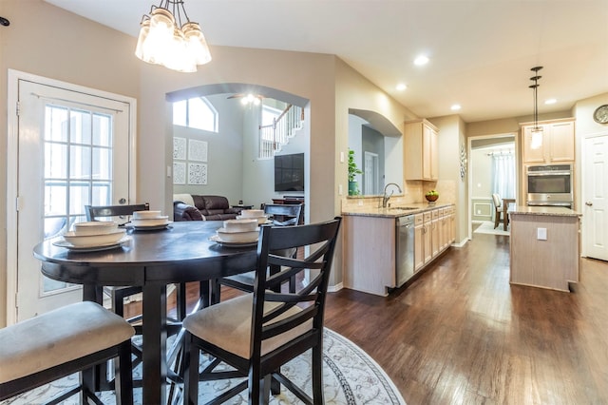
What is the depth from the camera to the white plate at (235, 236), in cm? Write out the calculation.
Opposite edges: (216, 235), (259, 236)
Actual span parallel to the image plane: about 18.6 cm
Span in the image = sqrt((259 - 216)^2 + (236 - 235)^2) = 43 px
Focal length: about 290 px
Distance = focal length * actual span / span in the image = 290 * 18.6 / 43 = 125.4 cm
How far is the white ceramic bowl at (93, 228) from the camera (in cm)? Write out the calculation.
Opposite edges: (73, 229), (117, 226)
Actual span parallel to the image plane: about 18.5 cm
Span in the image = sqrt((117 - 73)^2 + (229 - 226)^2) = 44 px
Distance = focal length * actual span / span in the image = 290 * 18.5 / 44 = 121.9 cm
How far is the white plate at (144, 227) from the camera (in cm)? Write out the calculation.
Opposite edges: (124, 227), (168, 227)
Actual span parallel to the image plane: about 26.9 cm
Span in the image = 168 - 124 = 44 px
Distance = focal length * actual span / span in the image = 290 * 26.9 / 44 = 177.3 cm
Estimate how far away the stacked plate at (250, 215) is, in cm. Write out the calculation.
Opposite edges: (240, 212), (268, 219)
Actual span parallel to the image plane: about 18.3 cm
Span in the image = sqrt((268 - 240)^2 + (219 - 212)^2) = 29 px
Distance = focal length * actual span / span in the image = 290 * 18.3 / 29 = 183.0 cm
